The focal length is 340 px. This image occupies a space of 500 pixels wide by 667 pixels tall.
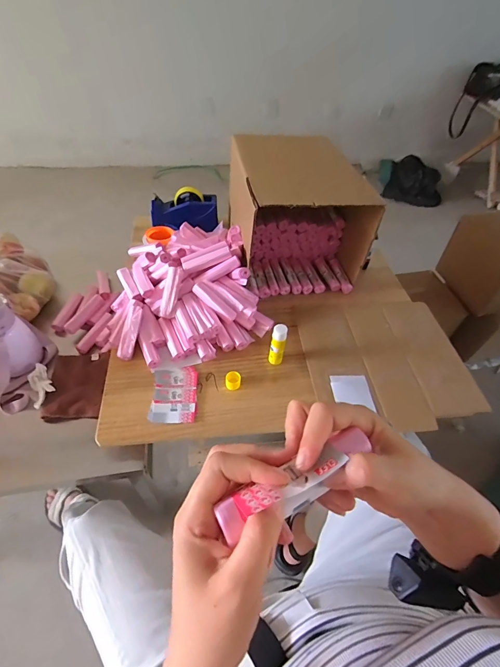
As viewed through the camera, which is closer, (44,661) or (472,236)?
(44,661)

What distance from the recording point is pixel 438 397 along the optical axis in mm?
718

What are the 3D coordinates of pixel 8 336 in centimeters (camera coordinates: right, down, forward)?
(-50.7, 0.7, 71.2)

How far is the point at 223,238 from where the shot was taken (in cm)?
89.9

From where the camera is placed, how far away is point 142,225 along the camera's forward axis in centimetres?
108.8

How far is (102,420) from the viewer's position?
0.652m

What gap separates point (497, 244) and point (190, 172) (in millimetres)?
1981

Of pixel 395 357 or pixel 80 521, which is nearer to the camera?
pixel 80 521

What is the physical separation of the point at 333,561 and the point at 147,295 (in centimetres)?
64.2

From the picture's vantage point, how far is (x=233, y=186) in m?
0.954

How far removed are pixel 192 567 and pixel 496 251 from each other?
1.253m

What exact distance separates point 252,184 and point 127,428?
0.586 metres

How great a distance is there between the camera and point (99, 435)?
2.062ft

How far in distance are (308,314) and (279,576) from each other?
2.413ft

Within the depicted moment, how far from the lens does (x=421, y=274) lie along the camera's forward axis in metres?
1.332

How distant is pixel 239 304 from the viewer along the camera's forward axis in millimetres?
797

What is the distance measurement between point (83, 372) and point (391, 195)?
94.06 inches

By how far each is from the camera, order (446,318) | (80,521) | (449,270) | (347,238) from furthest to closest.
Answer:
(446,318)
(449,270)
(347,238)
(80,521)

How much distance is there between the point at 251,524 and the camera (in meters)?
0.197

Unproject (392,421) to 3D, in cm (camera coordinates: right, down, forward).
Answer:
(28.7, 17.7, 68.5)

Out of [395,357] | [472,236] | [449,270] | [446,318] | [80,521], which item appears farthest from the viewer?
[446,318]

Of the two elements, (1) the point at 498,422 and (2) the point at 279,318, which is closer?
(2) the point at 279,318

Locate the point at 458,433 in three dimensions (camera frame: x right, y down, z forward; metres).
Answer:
(0.742, 0.356, 1.206)
